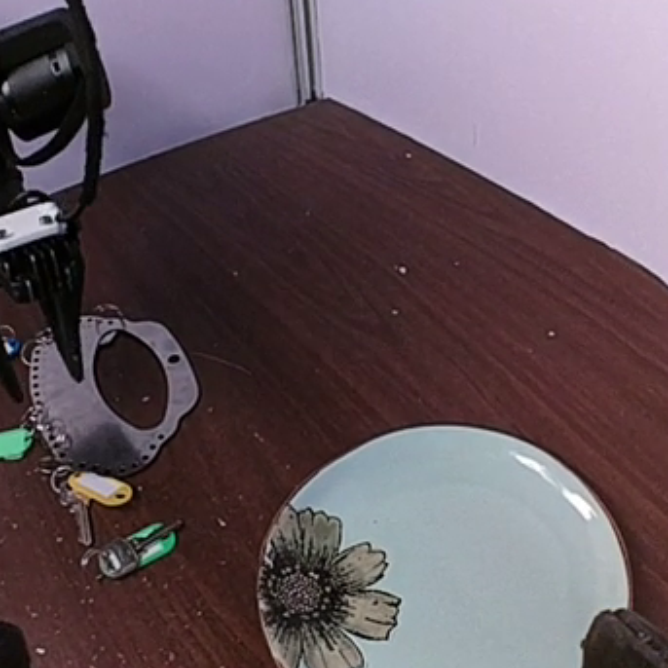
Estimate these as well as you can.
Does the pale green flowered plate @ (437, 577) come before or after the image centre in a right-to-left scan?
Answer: Before
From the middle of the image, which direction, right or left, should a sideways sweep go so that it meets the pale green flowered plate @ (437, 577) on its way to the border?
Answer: Right
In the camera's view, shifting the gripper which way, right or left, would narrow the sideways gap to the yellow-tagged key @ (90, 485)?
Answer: Left
